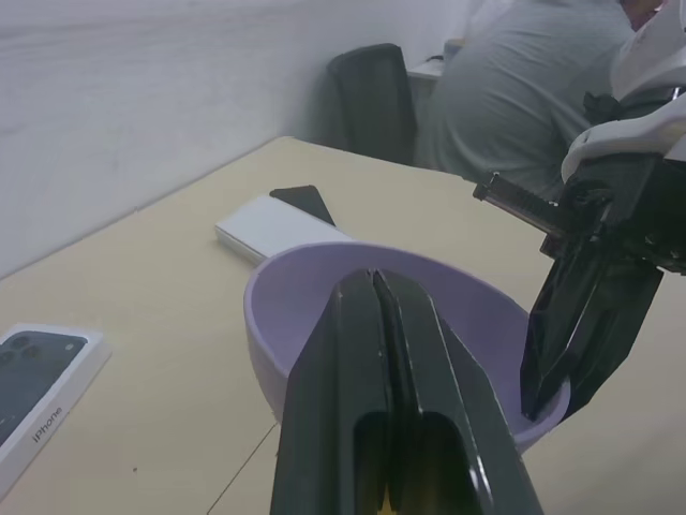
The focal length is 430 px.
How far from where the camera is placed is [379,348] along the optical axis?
6.5cm

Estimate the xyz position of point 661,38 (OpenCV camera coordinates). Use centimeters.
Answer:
(13.6, -9.4, 17.9)

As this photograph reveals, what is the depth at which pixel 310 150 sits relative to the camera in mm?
826

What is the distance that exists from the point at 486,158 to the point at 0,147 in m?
0.822

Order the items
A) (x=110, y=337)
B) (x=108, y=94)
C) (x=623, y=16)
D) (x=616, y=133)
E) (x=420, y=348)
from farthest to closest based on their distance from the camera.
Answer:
(x=623, y=16), (x=108, y=94), (x=110, y=337), (x=616, y=133), (x=420, y=348)

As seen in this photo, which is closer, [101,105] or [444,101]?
[101,105]

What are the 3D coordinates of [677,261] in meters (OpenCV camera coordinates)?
(0.123, 0.001, 0.153)

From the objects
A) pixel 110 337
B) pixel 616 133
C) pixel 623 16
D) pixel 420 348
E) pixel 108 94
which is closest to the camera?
pixel 420 348

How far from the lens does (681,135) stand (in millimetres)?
135

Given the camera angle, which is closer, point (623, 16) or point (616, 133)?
point (616, 133)

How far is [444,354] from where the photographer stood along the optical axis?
6.6 centimetres

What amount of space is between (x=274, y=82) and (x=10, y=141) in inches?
17.48

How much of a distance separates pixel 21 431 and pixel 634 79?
0.423 metres

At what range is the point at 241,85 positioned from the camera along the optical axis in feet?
2.309

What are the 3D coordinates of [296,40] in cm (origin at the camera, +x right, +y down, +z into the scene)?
(-8.7, -40.9, 78.5)

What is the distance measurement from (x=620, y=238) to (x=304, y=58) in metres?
0.790

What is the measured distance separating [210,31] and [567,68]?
0.644 meters

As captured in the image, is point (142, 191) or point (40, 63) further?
point (142, 191)

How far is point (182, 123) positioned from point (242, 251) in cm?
24.1

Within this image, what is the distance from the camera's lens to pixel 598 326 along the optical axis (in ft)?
0.486

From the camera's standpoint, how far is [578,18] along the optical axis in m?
0.793

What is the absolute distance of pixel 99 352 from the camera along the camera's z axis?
1.214 feet

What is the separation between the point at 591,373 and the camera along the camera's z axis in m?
0.148
